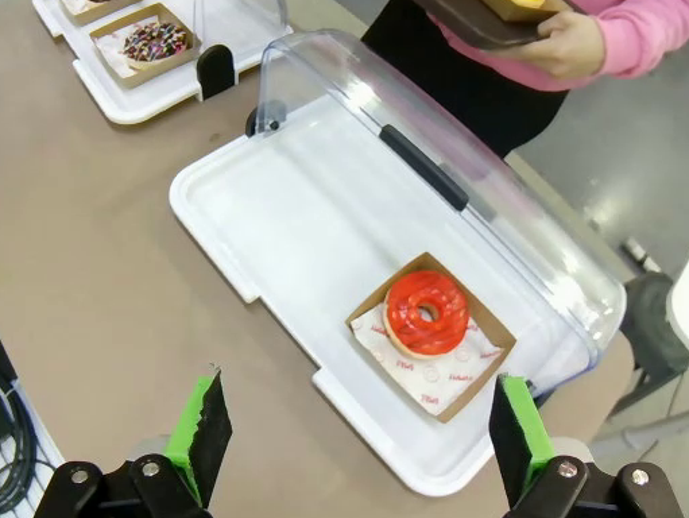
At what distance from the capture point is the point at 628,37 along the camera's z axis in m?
0.45

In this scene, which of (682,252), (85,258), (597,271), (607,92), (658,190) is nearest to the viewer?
(597,271)

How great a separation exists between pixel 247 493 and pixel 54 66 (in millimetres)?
662

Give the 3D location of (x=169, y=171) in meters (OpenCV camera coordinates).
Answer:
(-0.216, -0.107, 0.566)

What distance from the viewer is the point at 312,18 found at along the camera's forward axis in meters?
2.11

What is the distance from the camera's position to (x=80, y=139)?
0.57m

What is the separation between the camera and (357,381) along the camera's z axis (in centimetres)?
48.1

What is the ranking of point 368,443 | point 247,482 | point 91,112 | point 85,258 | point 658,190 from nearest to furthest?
point 247,482
point 368,443
point 85,258
point 91,112
point 658,190

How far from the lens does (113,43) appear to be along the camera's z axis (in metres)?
0.64

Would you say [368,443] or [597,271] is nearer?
[597,271]

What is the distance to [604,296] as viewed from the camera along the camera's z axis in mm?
374

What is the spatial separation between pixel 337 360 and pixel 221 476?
16.6 cm

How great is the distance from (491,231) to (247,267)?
27.0 cm

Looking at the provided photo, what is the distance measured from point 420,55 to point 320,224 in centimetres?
44.3

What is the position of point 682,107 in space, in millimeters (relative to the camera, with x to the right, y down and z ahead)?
(2138, -952, 2440)

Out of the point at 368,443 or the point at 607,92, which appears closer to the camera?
the point at 368,443

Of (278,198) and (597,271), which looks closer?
(597,271)

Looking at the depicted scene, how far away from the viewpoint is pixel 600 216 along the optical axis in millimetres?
1875

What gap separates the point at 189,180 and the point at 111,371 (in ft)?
0.76

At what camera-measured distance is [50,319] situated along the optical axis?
18.23 inches

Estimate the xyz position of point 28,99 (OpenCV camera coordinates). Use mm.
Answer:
(-469, -235, 588)

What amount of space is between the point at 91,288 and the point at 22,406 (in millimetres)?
228

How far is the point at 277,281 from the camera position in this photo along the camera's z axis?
517mm
